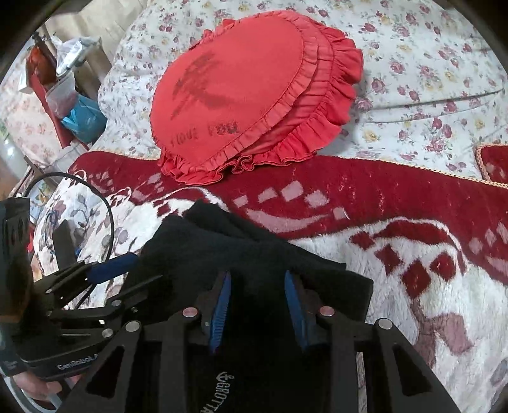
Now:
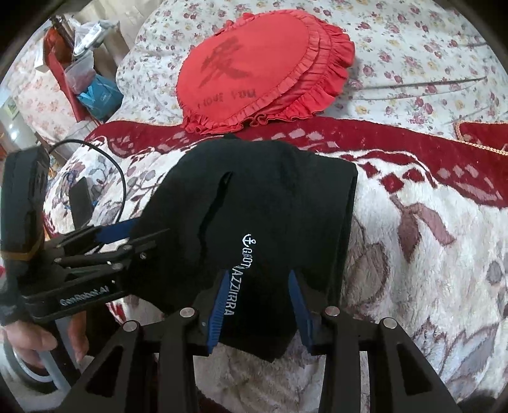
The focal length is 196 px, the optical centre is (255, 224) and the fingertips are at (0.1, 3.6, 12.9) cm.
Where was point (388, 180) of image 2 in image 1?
[411, 273]
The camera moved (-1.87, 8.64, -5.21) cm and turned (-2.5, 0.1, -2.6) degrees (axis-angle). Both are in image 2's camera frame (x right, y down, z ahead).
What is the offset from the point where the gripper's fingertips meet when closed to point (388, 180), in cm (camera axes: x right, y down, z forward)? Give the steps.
Same point in image 1: (411, 273)
Lens distortion: too large to triangulate
Depth by eye ≈ 16.7 cm
Right of the camera ≈ 13.9 cm
Down from the camera ≈ -4.7 cm
From the fingertips = (right, down, depth) - fingertips = (13.9, -4.7, 16.7) - (0.1, 3.6, 12.9) = (13.8, -8.3, 3.8) cm
Between the fingers? no
